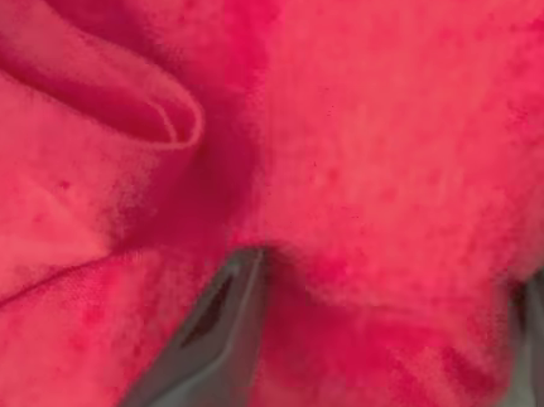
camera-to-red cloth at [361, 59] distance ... 4.0 inches
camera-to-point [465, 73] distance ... 3.6 inches
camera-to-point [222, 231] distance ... 4.5 inches
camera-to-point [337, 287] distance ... 4.2 inches
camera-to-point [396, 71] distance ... 3.8 inches
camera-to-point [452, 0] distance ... 3.6 inches
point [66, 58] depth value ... 4.4 inches
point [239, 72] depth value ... 4.4 inches
